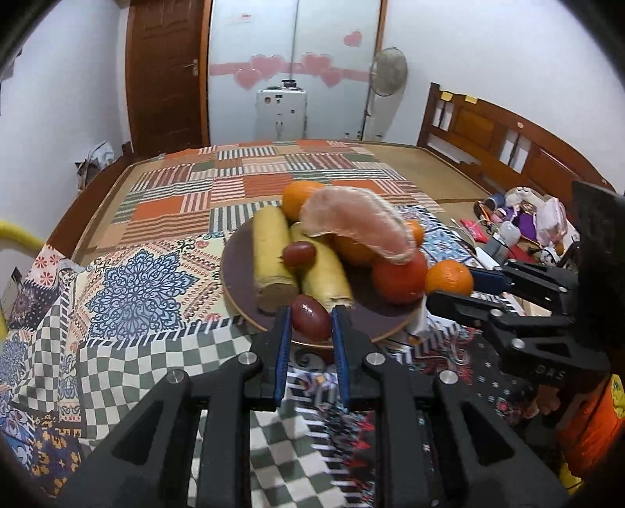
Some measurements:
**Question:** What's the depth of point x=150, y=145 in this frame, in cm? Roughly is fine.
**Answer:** 200

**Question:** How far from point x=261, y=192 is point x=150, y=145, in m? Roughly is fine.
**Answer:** 2.28

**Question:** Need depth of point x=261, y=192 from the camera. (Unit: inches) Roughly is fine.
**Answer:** 29

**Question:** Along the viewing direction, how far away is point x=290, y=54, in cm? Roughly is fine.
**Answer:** 147

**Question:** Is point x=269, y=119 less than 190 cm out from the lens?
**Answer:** yes

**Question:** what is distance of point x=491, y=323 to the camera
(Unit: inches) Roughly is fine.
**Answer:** 4

